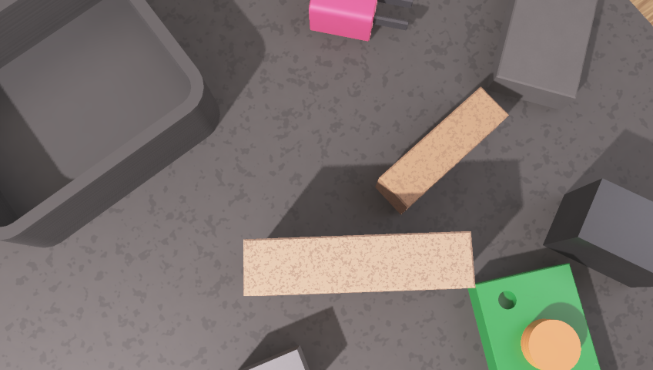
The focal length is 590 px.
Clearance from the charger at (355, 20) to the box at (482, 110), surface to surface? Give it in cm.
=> 5 cm
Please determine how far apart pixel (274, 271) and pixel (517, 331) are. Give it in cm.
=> 12 cm
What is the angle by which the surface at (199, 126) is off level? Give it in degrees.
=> 90°
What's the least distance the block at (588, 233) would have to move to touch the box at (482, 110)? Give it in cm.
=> 5 cm
